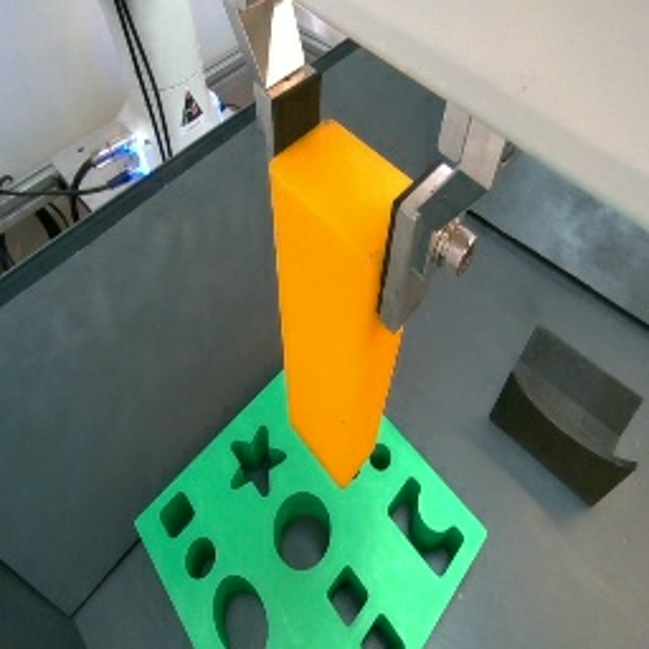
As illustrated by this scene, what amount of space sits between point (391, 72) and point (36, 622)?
636 millimetres

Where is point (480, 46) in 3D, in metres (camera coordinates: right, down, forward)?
(0.028, -0.036, 0.067)

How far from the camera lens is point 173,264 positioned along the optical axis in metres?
0.420

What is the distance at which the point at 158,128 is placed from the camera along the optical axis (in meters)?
0.551

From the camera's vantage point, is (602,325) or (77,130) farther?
(77,130)

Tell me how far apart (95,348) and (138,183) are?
0.498ft

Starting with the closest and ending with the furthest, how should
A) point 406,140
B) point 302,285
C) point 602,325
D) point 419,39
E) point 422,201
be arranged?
1. point 419,39
2. point 422,201
3. point 302,285
4. point 602,325
5. point 406,140

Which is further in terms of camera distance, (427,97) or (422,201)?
(427,97)

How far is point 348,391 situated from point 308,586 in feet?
0.725

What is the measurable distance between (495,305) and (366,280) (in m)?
0.475

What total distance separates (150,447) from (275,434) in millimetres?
130

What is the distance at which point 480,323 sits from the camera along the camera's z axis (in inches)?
20.79

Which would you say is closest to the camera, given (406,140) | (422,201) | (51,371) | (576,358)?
(422,201)

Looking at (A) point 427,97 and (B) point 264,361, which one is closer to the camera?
(B) point 264,361

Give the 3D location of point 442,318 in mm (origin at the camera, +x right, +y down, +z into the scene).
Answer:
(169, -9, 533)

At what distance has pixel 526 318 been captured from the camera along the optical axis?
530mm

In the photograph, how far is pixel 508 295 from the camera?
1.806ft

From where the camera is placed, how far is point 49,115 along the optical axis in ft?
2.581

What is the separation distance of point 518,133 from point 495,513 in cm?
41.4

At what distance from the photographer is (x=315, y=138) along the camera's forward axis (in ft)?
0.475

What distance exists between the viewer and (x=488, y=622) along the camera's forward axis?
36.5 cm

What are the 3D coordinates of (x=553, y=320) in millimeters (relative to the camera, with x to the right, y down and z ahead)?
(318, -7, 528)

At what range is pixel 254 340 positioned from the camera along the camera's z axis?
470mm
